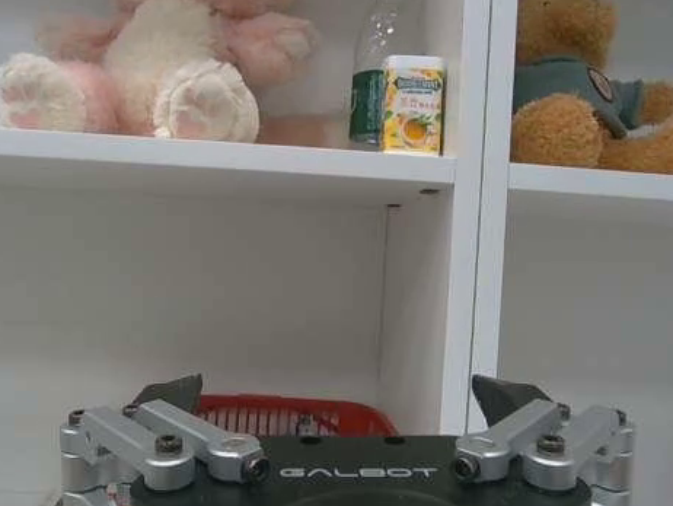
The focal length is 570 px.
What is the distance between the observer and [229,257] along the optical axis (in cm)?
61.1

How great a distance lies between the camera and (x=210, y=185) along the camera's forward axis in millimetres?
491

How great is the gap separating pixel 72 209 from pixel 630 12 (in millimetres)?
656

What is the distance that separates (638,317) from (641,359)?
0.158 ft

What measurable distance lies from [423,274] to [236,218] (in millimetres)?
238

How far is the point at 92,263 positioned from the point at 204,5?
0.288 m

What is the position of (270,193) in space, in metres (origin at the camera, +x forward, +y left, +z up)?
(0.519, 0.061, 0.054)

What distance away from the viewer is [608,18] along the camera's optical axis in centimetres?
53.3

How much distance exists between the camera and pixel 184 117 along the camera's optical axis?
0.390m

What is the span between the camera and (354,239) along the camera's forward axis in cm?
62.4

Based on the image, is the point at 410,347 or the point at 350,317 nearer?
the point at 410,347

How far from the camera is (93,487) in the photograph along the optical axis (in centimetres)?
15.6

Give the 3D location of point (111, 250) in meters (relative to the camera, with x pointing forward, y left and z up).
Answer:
(0.598, 0.240, 0.003)

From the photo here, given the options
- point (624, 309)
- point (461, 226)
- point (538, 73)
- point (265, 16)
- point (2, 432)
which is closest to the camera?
point (461, 226)

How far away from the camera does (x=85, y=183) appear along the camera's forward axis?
20.36 inches

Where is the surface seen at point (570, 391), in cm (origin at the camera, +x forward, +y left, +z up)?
(65.1, -26.3, -15.6)

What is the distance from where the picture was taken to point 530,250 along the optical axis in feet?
2.116

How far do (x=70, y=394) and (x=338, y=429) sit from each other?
28.8cm

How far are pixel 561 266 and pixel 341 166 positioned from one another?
1.215 ft

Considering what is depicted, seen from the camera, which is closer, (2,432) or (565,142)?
(565,142)

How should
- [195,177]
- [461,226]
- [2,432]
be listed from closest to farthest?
[461,226], [195,177], [2,432]

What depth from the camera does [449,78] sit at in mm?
421
